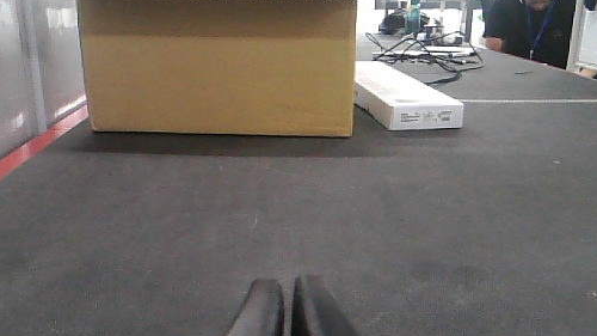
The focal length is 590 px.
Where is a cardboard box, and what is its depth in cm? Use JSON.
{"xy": [180, 57], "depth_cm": 95.3}
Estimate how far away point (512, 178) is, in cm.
80.0
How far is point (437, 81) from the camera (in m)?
1.533
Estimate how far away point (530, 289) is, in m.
0.511
